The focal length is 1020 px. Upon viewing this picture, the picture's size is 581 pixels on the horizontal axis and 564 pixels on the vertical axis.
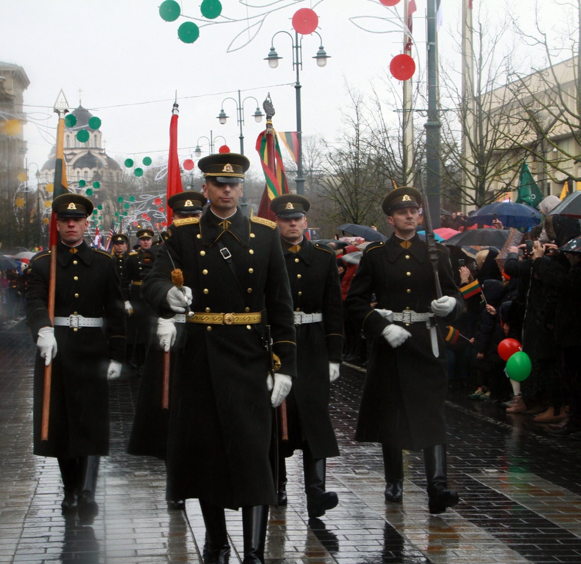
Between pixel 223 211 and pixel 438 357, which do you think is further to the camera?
pixel 438 357

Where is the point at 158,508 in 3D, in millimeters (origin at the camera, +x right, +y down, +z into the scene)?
(-855, 1464, 6586)

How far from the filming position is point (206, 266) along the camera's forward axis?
16.6 ft

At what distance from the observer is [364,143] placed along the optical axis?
3002cm

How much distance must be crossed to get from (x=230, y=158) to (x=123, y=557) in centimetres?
217

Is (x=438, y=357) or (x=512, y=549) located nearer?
(x=512, y=549)

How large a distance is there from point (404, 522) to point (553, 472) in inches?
84.5

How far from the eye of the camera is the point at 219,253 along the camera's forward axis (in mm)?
5070

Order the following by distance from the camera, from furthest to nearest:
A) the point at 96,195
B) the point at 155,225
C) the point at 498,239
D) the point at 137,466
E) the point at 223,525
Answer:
the point at 96,195, the point at 155,225, the point at 498,239, the point at 137,466, the point at 223,525

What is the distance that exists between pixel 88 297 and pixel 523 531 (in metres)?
3.11

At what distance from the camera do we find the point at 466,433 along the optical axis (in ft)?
31.6

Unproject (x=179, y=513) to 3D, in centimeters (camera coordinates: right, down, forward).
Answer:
(-70, 146, 644)

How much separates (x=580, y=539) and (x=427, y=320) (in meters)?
1.70

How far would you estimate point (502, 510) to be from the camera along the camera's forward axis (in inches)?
257

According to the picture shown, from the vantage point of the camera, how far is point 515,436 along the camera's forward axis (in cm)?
943

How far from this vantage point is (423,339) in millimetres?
6727

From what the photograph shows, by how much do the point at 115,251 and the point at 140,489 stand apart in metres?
10.1

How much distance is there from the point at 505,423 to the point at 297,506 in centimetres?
418

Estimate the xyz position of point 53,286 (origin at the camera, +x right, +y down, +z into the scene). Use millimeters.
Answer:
(-1516, 28, 6520)

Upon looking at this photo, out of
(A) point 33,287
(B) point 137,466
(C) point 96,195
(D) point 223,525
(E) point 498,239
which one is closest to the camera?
(D) point 223,525

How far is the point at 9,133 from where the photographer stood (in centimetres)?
1831

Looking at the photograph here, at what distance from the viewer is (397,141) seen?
89.6 feet

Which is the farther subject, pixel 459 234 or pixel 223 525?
pixel 459 234
